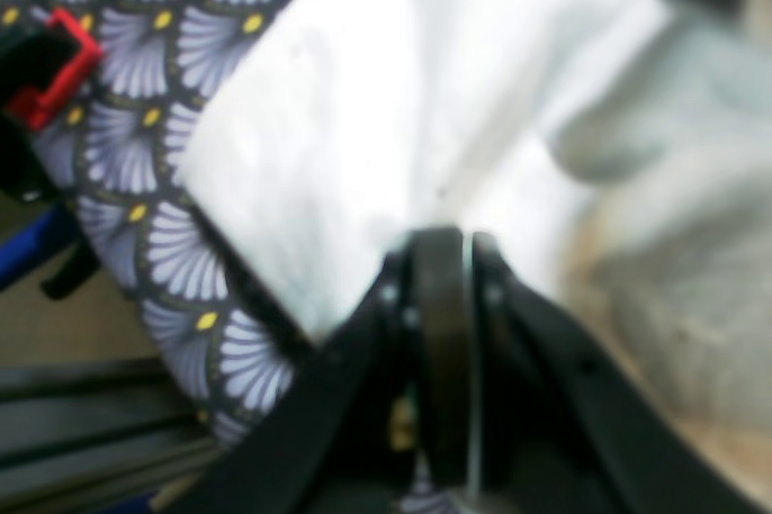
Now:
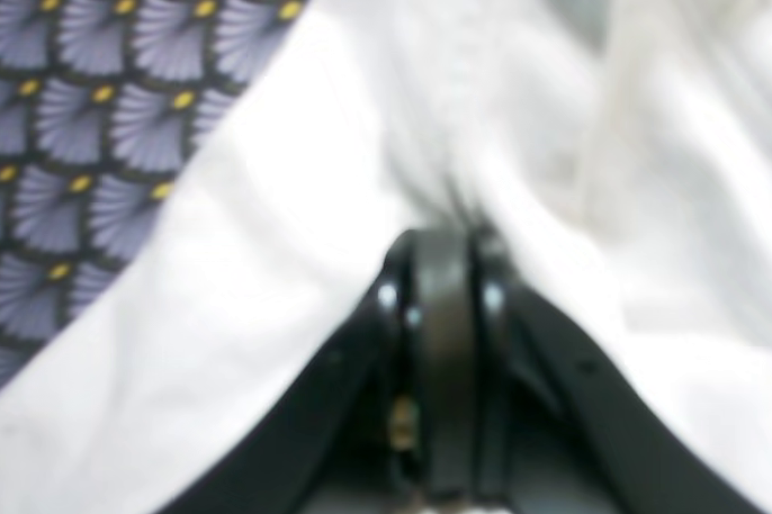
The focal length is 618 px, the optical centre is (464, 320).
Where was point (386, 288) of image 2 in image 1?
on the gripper
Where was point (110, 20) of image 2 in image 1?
out of view
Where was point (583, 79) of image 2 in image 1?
out of view
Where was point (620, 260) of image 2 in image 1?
out of view
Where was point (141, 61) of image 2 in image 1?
out of view
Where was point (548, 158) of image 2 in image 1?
out of view
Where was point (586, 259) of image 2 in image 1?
out of view
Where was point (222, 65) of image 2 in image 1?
out of view
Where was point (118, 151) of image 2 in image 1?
out of view
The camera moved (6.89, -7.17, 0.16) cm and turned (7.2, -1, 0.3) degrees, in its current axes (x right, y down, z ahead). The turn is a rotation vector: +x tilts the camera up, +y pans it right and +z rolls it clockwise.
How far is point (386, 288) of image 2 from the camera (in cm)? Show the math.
Same point in image 1: it moves with the camera, so can't triangulate
Depth by eye ≈ 10.3 cm
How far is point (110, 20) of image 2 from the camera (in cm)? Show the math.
Same point in image 1: out of view, so can't triangulate
Depth by eye ≈ 18.3 cm
